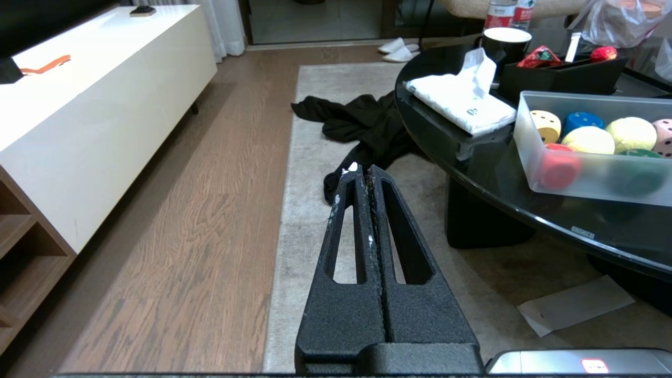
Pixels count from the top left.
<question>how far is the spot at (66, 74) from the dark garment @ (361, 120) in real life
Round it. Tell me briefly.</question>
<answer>Best guess: 0.87 metres.</answer>
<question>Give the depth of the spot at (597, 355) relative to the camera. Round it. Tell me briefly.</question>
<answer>Roughly 0.48 metres from the viewpoint.</answer>
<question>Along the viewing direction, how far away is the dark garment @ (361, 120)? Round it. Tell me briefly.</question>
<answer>Somewhere near 1.25 metres.</answer>
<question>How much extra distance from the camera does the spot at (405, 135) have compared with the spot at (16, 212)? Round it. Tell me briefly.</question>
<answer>0.52 metres, approximately.</answer>
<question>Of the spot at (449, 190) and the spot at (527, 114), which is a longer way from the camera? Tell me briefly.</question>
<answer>The spot at (449, 190).</answer>
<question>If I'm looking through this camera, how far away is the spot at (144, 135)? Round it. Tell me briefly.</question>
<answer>Looks like 0.99 metres.</answer>
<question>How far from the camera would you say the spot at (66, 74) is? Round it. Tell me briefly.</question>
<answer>0.81 metres.</answer>
